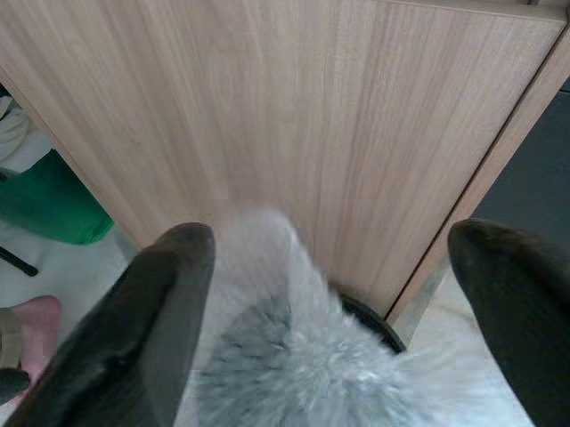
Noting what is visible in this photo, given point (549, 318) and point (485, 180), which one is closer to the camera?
point (549, 318)

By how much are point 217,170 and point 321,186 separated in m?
0.13

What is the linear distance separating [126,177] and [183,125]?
0.20 metres

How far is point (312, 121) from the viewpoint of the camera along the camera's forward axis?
0.32 meters

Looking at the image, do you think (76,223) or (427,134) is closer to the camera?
(427,134)

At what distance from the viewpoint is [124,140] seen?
447 millimetres

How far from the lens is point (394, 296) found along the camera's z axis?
0.56 metres

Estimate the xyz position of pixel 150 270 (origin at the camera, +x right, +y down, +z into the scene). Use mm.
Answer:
(-25, 11, 68)

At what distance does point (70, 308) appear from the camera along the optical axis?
840 mm

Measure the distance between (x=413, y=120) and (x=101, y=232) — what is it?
88.8 cm

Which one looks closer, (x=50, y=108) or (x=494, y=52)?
(x=494, y=52)

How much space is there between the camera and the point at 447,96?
252 mm

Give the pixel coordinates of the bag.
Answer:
(268,357)

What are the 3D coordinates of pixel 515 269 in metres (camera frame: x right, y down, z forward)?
(0.046, 0.012, 0.071)

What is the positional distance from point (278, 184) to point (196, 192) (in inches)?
5.55

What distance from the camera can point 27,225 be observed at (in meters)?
0.90

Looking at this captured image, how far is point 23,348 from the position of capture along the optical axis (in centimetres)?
63.4

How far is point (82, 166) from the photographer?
55.2cm
